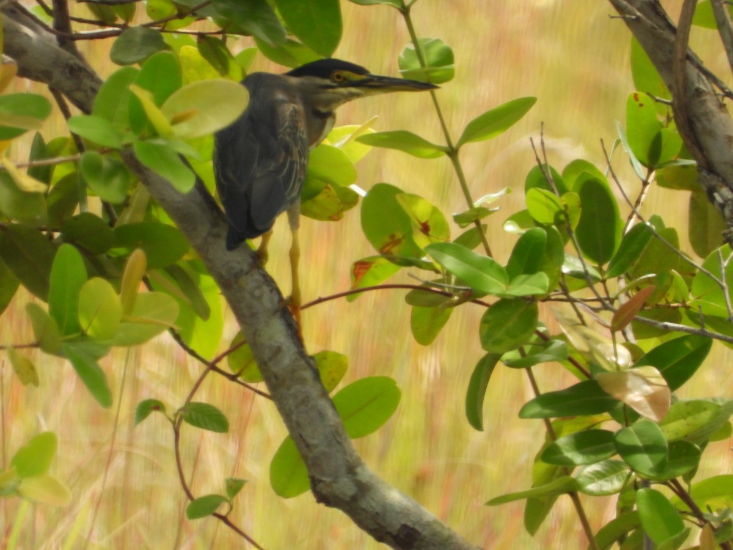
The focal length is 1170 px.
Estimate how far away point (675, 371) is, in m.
0.71
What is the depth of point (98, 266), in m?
0.72
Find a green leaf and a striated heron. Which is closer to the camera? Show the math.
Green leaf: pixel (570, 402), depth ≈ 70.0 cm
Striated heron: pixel (284, 145), depth ≈ 87.9 cm
Compare the depths: 70.0 < 87.9
Closer to the camera: green leaf
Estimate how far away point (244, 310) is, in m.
0.71
